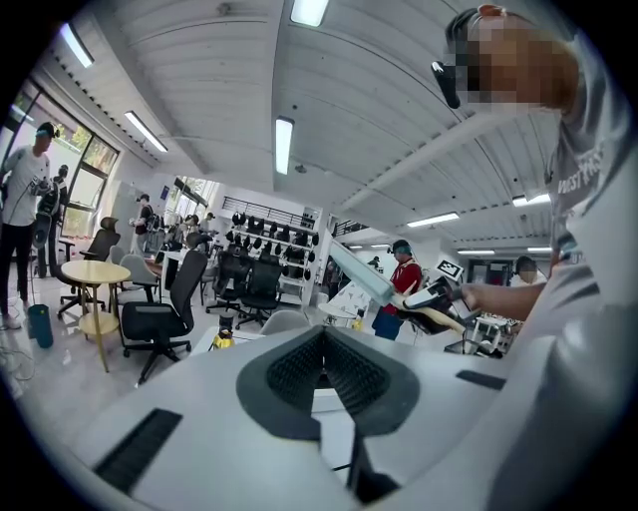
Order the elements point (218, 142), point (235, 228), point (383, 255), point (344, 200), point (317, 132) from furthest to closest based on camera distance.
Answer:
1. point (383, 255)
2. point (344, 200)
3. point (235, 228)
4. point (218, 142)
5. point (317, 132)

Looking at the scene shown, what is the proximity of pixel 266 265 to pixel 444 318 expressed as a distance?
248.4 centimetres

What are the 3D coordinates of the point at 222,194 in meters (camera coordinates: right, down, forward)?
(-3.563, -2.194, 4.682)

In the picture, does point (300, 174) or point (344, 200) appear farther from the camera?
point (344, 200)

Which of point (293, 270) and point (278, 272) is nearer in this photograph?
point (278, 272)

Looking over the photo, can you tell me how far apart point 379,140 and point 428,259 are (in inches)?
162.53

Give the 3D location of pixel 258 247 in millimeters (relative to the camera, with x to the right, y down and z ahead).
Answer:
(-1319, -160, 3042)

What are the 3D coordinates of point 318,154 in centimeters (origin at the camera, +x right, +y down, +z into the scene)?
(-4.4, -167.4, 223.8)

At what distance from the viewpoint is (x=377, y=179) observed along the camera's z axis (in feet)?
8.195

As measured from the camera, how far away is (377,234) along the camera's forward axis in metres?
4.881

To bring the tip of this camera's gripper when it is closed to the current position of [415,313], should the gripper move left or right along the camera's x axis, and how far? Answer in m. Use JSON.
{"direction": "right", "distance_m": 0.209}

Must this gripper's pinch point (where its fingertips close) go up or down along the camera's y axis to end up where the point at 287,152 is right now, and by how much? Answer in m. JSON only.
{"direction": "up", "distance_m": 1.459}

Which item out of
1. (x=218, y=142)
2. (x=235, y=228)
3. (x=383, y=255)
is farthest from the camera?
(x=383, y=255)

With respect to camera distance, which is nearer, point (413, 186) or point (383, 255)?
point (413, 186)

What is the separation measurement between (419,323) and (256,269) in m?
2.449

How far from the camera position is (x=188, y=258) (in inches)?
43.87

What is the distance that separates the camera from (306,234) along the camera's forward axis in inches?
133.43

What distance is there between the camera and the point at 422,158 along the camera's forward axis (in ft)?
5.041

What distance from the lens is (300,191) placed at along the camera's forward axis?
3734 millimetres

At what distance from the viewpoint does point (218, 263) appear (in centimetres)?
191.4

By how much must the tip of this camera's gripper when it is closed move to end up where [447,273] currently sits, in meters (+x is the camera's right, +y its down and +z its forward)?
(0.292, -0.007, 0.187)

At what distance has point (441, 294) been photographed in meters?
0.277

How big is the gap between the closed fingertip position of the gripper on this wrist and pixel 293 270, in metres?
3.268

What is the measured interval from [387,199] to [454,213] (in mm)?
1414

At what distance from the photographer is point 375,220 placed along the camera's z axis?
4376 mm

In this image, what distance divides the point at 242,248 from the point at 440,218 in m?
3.449

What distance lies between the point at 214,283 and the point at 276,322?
1628 millimetres
